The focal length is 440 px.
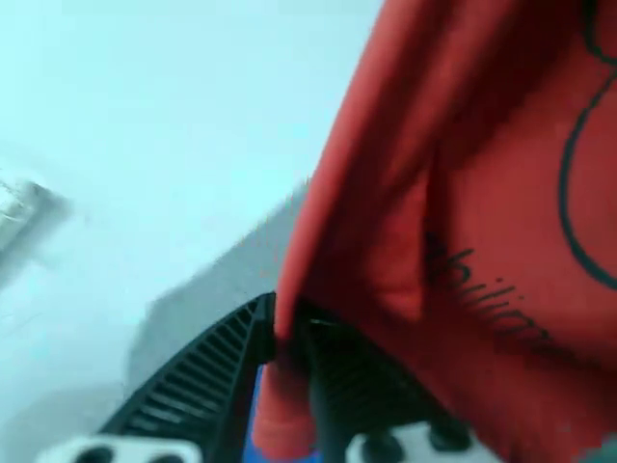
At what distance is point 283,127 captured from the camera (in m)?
0.51

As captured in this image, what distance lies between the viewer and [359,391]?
0.09 m

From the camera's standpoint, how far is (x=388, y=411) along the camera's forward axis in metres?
0.09

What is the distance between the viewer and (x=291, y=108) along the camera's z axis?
519 millimetres

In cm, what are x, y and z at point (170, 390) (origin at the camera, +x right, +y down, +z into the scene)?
(-2.7, 3.3, 9.0)

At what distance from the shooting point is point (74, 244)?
57.9 cm

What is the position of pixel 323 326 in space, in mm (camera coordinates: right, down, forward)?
(6, 26, 116)

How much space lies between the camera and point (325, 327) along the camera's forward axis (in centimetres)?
11.5

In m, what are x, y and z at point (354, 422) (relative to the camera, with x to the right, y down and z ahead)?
(0.010, 0.036, 0.082)

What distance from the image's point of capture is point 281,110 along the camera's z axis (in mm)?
523

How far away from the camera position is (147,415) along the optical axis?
0.08 meters

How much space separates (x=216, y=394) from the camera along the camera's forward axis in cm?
9.0

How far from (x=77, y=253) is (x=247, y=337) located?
0.55m

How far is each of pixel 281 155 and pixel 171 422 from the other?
16.96 inches
